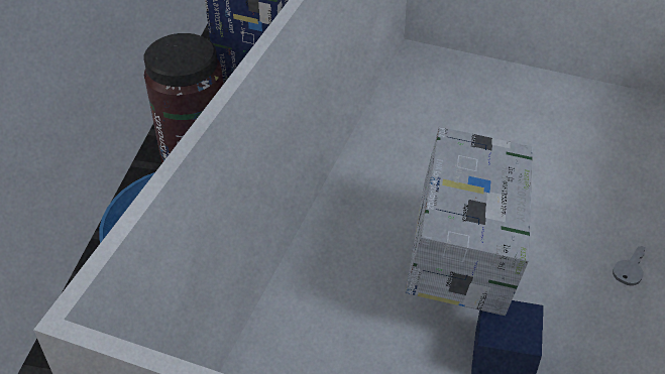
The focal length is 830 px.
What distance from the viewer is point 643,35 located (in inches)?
32.34

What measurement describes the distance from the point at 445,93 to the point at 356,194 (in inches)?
6.94

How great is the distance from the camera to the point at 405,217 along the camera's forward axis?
73.7 centimetres

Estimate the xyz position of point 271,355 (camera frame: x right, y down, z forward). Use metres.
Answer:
(-0.046, 0.129, 0.636)

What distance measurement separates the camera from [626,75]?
0.86 metres

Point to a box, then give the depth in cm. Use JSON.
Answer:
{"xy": [472, 222], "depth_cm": 57.8}

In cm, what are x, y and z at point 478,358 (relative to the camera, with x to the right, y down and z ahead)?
(10.6, 12.4, 59.9)

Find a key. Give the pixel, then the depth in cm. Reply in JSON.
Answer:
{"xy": [630, 268], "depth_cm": 68.9}

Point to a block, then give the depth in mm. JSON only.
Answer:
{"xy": [509, 346], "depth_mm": 587}

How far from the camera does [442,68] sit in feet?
2.93

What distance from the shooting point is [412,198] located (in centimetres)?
75.4

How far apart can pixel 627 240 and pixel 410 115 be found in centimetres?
24.6

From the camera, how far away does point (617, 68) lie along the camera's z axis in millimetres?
857

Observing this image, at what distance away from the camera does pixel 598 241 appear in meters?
0.71

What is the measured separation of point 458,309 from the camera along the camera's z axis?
0.67 meters
